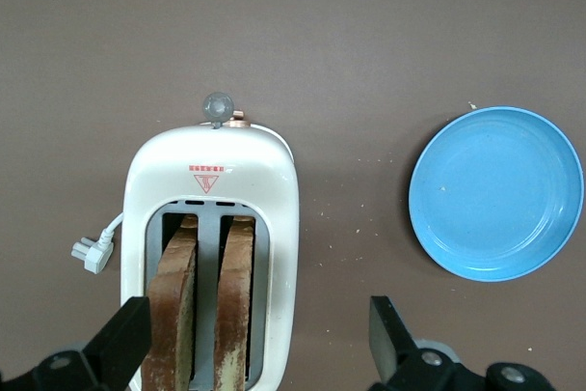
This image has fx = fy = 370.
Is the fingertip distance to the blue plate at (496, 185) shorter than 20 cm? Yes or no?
No.
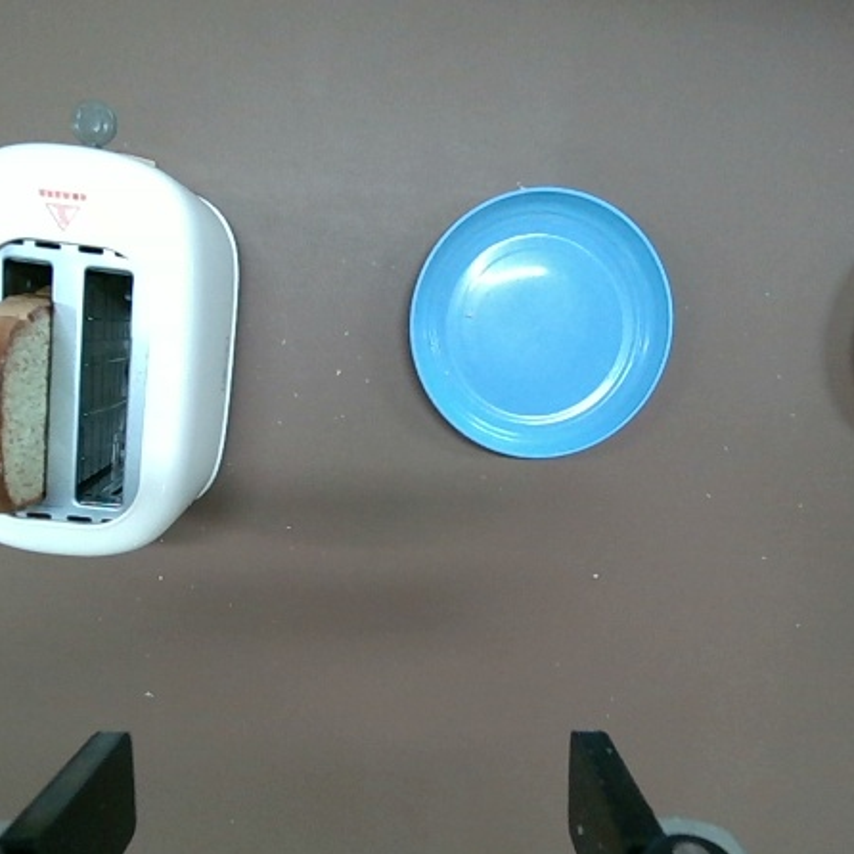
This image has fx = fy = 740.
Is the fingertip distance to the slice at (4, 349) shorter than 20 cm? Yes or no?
No.
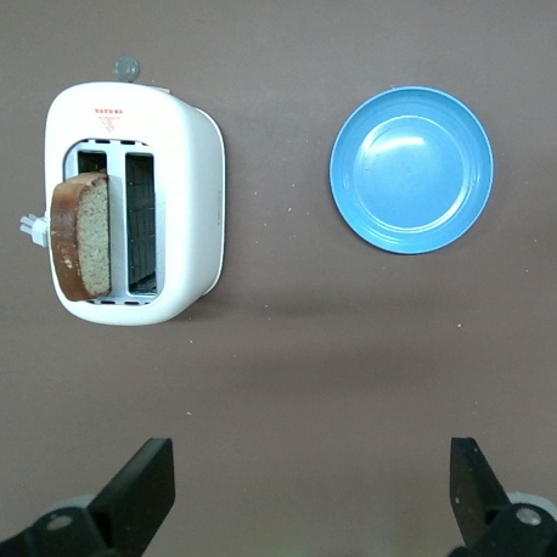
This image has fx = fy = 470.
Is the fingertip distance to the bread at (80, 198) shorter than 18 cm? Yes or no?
No.
